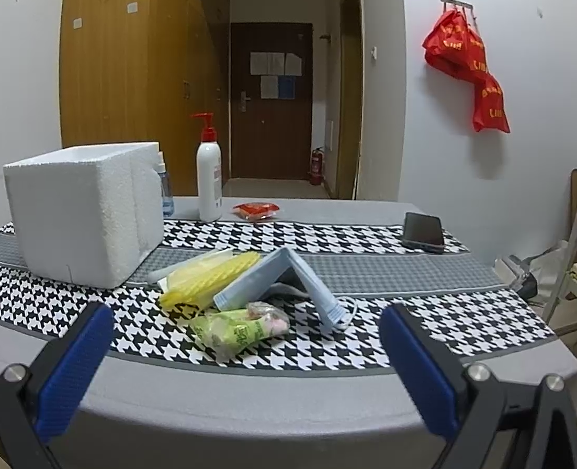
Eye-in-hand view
What is the Euclidean distance between the green packet at (x=240, y=326) and the light blue folded pouch at (x=257, y=279), in metres? 0.054 m
Tell me which of the light blue folded pouch at (x=257, y=279) and the table at (x=297, y=409) is more distant from the lens. the light blue folded pouch
Please tell me whether the wooden wardrobe at (x=139, y=27) or the white foam box at (x=82, y=212) is farther from the camera. the wooden wardrobe
Let me know the depth of pixel (x=403, y=163). (Unit: metres) 1.450 m
